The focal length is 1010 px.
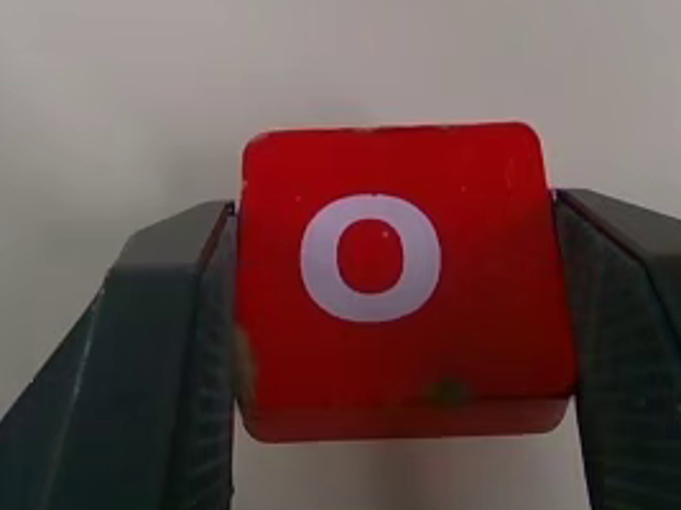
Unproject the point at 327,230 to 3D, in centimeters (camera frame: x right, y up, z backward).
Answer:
(-0.1, 0.3, -9.9)

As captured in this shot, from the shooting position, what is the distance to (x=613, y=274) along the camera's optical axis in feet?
0.266

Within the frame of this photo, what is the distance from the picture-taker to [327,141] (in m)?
0.103

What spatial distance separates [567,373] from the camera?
0.092m

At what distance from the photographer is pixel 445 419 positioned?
9.4 centimetres

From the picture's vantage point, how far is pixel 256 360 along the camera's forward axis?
9.4 centimetres

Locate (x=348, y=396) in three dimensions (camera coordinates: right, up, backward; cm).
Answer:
(0.1, -1.3, -9.2)

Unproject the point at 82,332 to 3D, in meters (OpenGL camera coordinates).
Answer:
(-0.019, -0.006, -0.073)

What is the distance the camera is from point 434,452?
0.111 meters

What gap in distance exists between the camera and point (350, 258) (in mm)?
97

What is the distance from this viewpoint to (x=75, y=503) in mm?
61

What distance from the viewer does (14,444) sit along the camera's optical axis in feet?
0.220
